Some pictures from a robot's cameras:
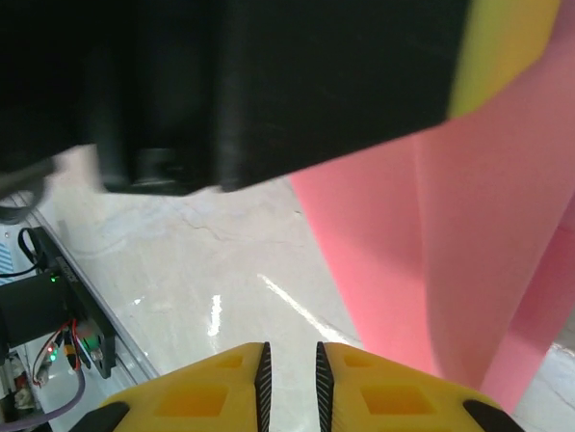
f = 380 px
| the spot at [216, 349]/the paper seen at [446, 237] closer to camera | The paper seen at [446, 237]. |
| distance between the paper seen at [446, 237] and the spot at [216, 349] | 15.5 cm. |
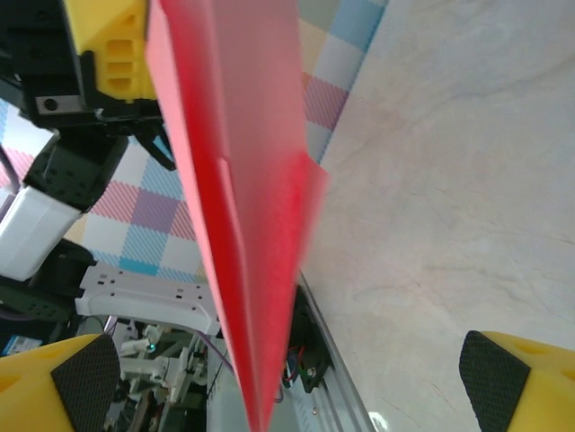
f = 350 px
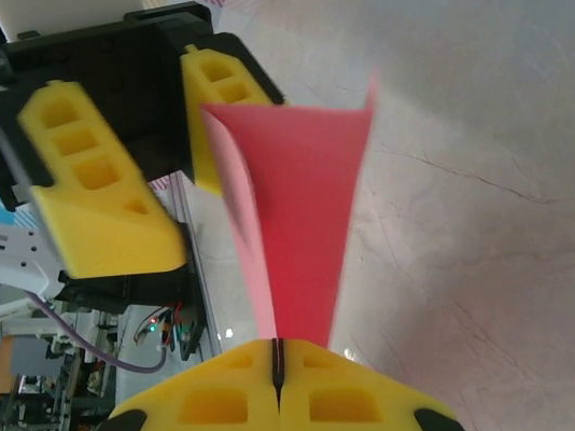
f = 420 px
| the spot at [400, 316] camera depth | 19.6 cm. |
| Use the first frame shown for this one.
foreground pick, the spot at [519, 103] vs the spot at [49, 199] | The spot at [519, 103]. |
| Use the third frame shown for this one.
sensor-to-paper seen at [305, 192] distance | 10.4 cm. |
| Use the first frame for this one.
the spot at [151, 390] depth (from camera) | 6.7 cm. |
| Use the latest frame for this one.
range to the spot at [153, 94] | 16.7 cm. |
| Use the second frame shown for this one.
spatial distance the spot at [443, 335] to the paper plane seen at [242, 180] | 29.4 cm. |
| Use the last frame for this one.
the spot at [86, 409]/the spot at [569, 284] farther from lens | The spot at [86, 409]. |
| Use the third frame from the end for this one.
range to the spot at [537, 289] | 9.3 cm. |
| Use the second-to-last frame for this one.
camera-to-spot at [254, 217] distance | 10.8 cm. |
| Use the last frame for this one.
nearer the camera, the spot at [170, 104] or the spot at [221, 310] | The spot at [170, 104]. |
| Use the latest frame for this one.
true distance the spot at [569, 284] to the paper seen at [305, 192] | 9.1 cm. |
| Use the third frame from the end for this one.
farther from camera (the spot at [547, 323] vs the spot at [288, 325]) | The spot at [288, 325]. |
